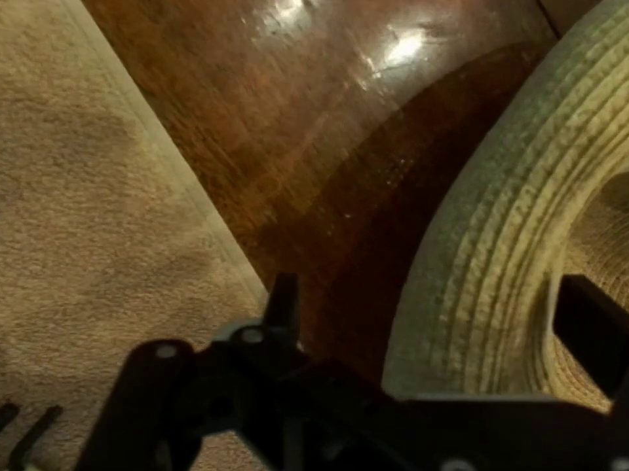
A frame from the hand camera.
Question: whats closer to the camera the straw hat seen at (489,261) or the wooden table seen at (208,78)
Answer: The straw hat.

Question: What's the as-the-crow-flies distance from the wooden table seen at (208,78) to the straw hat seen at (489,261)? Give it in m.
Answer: 0.14 m.

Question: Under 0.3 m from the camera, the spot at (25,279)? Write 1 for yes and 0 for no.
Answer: 1

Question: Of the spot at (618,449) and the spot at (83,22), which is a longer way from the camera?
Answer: The spot at (83,22).

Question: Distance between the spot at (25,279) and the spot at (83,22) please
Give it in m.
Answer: 0.11 m.

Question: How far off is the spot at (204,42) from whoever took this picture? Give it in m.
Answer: 0.21 m.

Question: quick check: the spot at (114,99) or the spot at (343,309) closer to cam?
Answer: The spot at (114,99).

